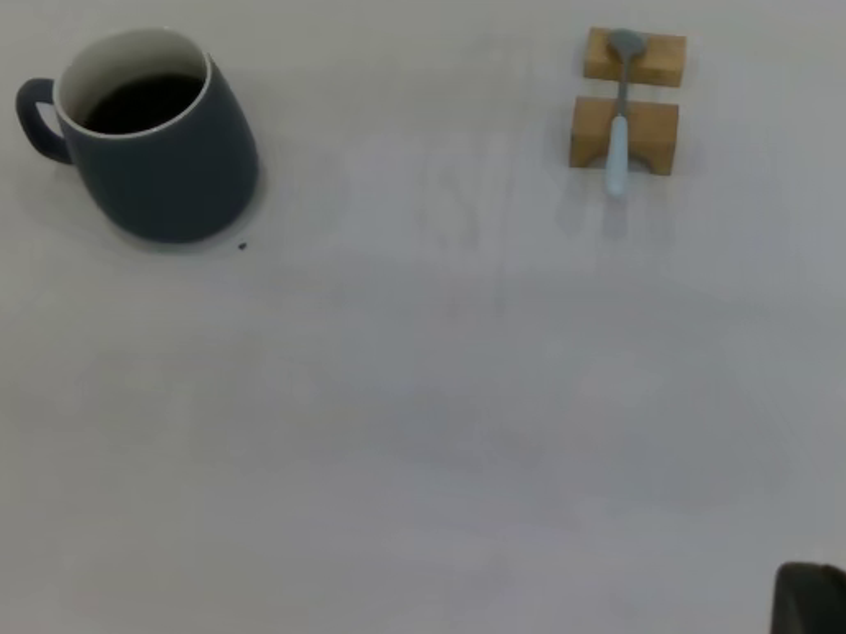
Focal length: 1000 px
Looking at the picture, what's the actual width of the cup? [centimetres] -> 8.9 cm
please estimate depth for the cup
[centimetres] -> 50.7 cm
